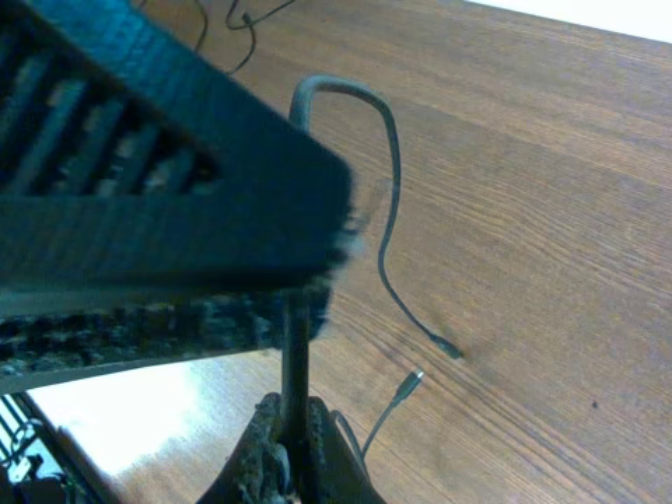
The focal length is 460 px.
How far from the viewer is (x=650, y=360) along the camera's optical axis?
1.312 ft

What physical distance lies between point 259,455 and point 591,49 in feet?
1.883

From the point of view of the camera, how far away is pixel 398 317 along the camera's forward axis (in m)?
0.473

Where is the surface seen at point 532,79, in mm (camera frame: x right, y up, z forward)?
(213, 189, 511)

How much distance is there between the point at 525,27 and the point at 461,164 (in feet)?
0.602

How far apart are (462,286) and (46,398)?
0.551 metres

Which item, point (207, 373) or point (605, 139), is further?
point (207, 373)

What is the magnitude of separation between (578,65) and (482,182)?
163 mm

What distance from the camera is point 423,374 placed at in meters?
0.449

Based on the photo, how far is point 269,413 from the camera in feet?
0.265

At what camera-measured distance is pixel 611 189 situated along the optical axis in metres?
0.452

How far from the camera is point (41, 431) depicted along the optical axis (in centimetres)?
54.6

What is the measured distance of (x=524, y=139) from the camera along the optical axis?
19.41 inches

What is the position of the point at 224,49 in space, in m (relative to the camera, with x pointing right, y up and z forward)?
(-0.170, 0.308, 0.678)

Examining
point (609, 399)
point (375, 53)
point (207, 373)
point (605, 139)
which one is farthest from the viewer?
point (375, 53)

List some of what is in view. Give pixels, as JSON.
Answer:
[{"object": "thin black cord", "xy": [396, 167]}, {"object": "ribbed black block", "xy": [65, 182]}]

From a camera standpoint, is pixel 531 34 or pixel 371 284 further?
pixel 531 34

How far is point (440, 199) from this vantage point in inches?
19.65
